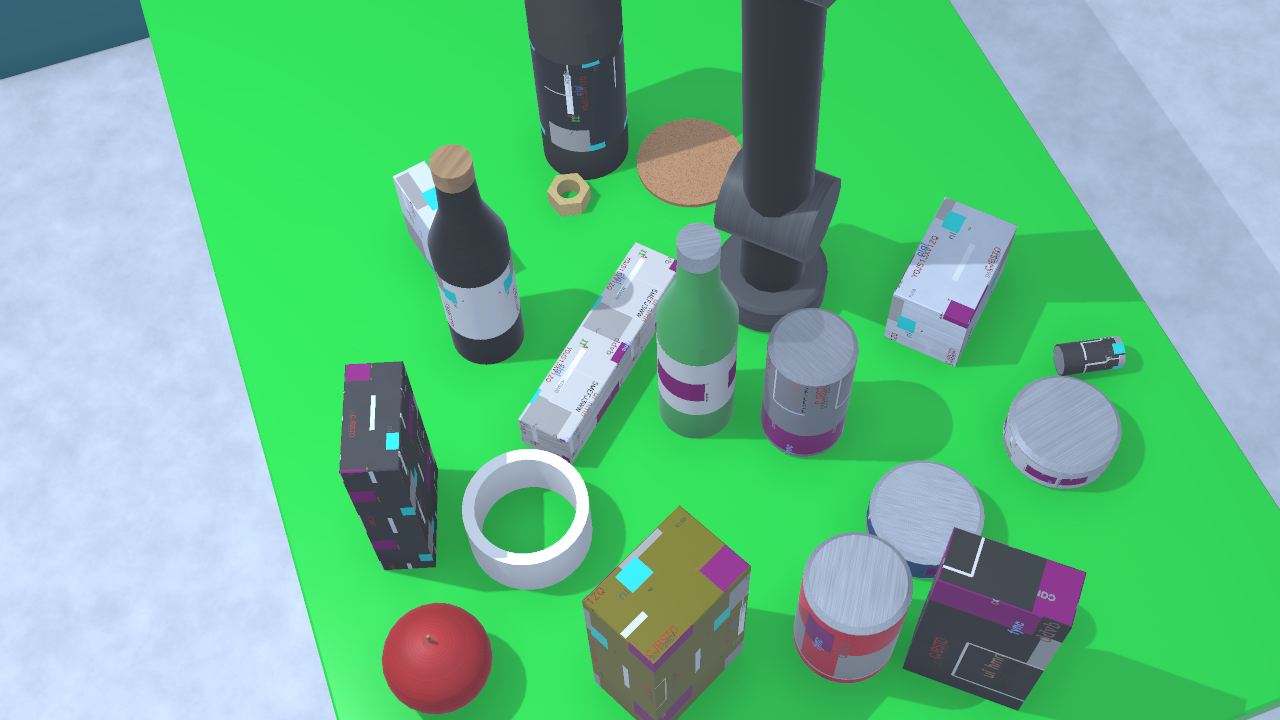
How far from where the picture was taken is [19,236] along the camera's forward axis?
88.53 inches

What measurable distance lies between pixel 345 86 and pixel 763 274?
452 mm

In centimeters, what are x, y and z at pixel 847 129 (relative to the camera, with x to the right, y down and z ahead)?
(18.5, -20.6, 133.2)

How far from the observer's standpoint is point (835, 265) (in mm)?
1259

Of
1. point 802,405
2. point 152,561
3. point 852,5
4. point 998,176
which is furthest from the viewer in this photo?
point 152,561

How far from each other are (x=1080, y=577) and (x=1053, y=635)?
0.040 m

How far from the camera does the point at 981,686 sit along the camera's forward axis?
1.052 meters

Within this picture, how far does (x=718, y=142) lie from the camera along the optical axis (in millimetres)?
1323

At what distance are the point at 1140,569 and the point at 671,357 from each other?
1.270 feet

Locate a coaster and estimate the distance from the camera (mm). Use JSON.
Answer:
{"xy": [686, 161], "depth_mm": 1313}

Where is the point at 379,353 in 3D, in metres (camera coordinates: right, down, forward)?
(-0.214, -0.005, 1.227)

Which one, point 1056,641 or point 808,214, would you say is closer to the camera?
point 1056,641

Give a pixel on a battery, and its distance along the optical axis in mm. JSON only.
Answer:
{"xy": [1089, 355], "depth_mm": 1181}

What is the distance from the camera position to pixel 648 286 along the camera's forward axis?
1204 mm

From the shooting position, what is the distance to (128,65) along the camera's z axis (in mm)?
2414

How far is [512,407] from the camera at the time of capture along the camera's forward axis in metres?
1.199

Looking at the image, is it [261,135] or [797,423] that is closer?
[797,423]

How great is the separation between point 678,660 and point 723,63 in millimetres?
626

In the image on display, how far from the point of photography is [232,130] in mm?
1349
